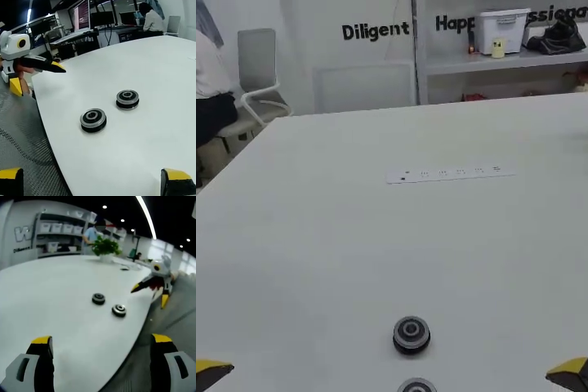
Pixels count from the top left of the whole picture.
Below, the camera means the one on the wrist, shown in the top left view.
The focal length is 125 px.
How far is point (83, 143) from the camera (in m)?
0.19
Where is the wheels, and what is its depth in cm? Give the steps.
Position in the image: (94, 120)
Opposite edges: (80, 124), (106, 116)
Apparent size = √((106 − 80)² + (124 − 116)²) = 27 px
Physical size ≈ 4.3 cm
Distance from the camera = focal length × physical size ÷ apparent size = 125 × 4.3 ÷ 27 = 19.9 cm
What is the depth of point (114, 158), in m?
0.15
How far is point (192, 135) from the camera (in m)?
0.14
